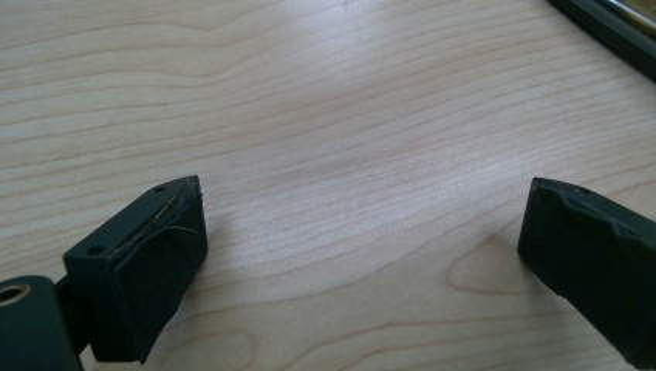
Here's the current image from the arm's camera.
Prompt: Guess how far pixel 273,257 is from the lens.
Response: That's 10 cm.

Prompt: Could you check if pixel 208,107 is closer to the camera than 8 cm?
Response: No

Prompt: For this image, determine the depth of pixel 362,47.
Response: Its depth is about 13 cm.

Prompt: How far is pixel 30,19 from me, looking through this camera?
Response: I'd estimate 14 cm.

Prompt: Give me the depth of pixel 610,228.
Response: 6 cm or so.

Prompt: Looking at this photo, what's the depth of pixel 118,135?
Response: Around 11 cm.

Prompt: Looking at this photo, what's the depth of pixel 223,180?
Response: Looks like 11 cm.

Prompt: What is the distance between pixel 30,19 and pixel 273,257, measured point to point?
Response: About 15 cm.

